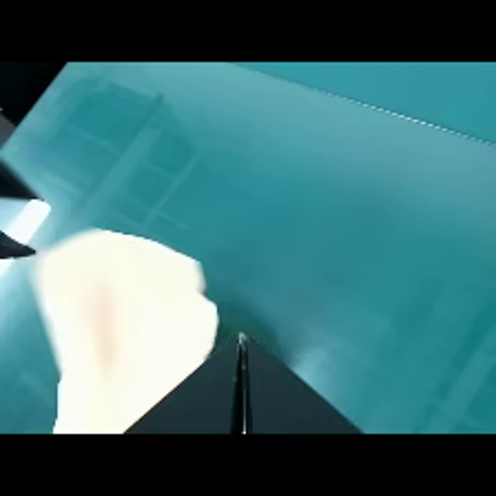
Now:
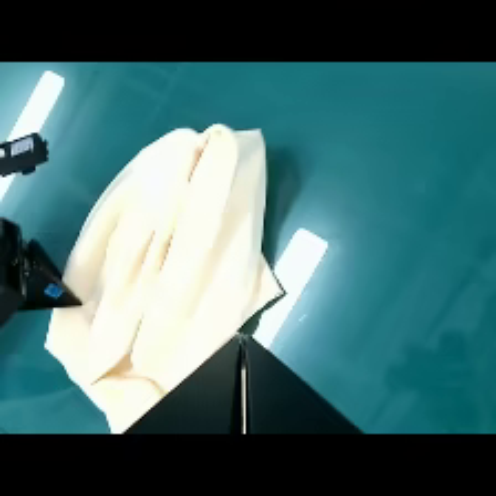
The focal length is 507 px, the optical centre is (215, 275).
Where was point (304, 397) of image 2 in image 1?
on the gripper
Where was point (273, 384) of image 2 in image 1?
on the gripper
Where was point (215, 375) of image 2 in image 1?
on the gripper
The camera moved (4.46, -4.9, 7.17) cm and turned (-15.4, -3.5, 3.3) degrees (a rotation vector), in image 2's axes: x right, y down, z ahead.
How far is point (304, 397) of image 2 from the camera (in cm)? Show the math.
In image 1: it moves with the camera, so can't triangulate
Depth by eye ≈ 12.2 cm
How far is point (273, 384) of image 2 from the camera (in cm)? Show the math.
In image 1: it moves with the camera, so can't triangulate
Depth by eye ≈ 12.9 cm
